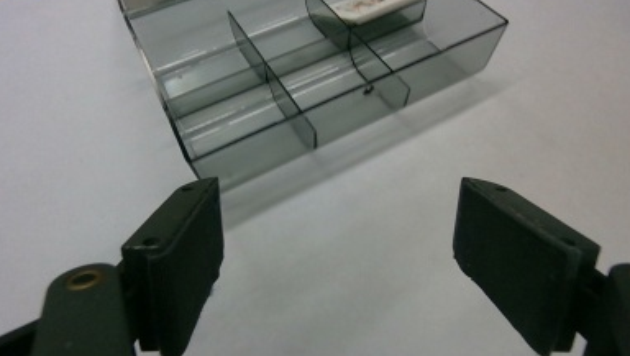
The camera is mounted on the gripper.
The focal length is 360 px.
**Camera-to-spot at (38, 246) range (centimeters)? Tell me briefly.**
The depth is 17.6 cm.

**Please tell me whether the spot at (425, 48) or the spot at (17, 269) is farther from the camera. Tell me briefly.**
The spot at (425, 48), it's more distant.

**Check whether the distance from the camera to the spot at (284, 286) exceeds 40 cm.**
No.

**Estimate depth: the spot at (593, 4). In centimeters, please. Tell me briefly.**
Maybe 28.0 cm.

